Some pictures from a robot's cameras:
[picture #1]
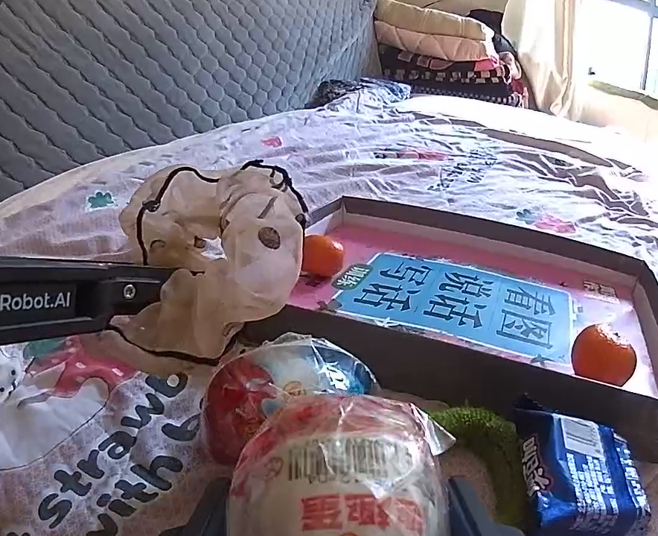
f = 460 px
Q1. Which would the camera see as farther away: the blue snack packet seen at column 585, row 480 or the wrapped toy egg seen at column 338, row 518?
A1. Looks like the blue snack packet.

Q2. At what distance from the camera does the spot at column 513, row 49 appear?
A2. Around 2203 mm.

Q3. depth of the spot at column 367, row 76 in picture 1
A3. Roughly 1780 mm.

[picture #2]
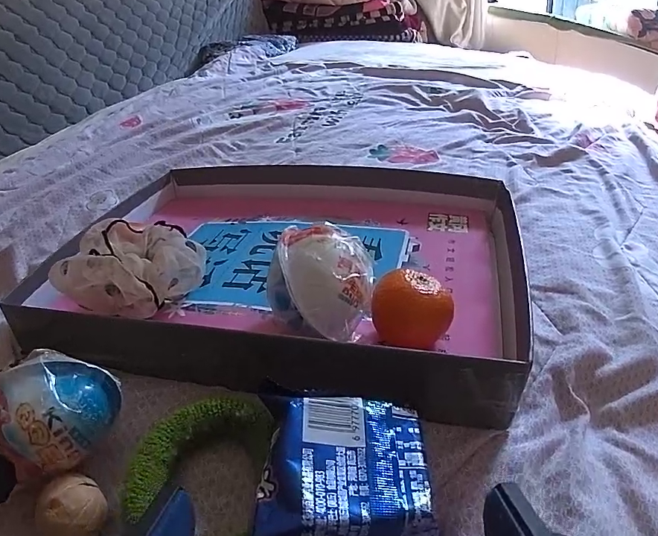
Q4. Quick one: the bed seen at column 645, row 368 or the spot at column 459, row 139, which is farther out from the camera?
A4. The spot at column 459, row 139, by depth.

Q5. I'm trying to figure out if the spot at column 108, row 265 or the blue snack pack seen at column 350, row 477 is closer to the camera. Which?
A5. That would be the blue snack pack seen at column 350, row 477.

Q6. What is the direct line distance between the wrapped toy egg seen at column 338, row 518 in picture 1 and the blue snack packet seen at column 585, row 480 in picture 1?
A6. That's roughly 120 mm.

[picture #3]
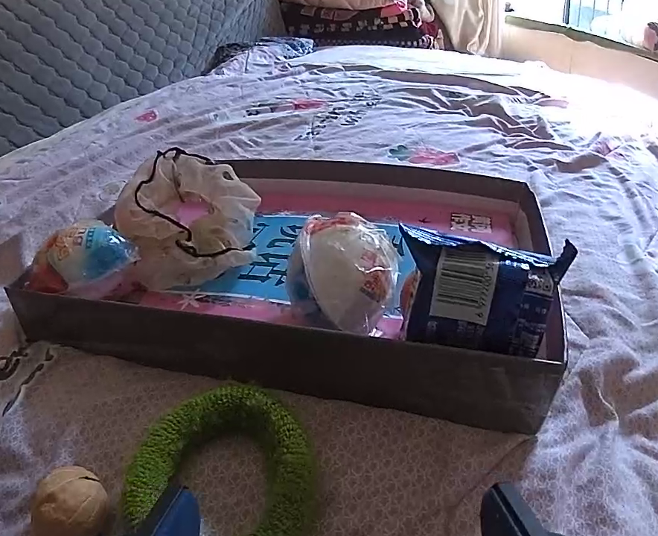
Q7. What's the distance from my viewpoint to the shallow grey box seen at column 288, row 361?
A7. Maybe 183 mm.

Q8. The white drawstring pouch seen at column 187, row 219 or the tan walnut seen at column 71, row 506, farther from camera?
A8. The white drawstring pouch, I'd say.

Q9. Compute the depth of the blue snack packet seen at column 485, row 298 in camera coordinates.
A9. Close to 157 mm.

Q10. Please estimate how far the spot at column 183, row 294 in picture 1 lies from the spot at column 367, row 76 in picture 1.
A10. That's roughly 1823 mm.

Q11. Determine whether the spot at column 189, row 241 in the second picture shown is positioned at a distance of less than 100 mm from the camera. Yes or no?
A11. no

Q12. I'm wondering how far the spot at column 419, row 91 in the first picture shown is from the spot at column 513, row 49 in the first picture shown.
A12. Around 795 mm, point to point.

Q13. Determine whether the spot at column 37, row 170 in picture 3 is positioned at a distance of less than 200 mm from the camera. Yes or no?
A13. no

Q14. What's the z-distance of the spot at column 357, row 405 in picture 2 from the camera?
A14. Its depth is about 156 mm.

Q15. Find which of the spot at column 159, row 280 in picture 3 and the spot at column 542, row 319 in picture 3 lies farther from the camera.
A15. The spot at column 159, row 280 in picture 3.

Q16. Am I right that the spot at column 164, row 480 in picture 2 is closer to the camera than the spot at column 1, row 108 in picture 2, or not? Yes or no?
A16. yes

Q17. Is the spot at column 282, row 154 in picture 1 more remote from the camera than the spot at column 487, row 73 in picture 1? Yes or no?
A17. no

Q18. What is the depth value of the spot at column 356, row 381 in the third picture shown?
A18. 179 mm or so.

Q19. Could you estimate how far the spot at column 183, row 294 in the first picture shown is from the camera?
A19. Close to 158 mm.

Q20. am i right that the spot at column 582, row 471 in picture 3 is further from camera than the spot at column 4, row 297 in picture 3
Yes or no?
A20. no

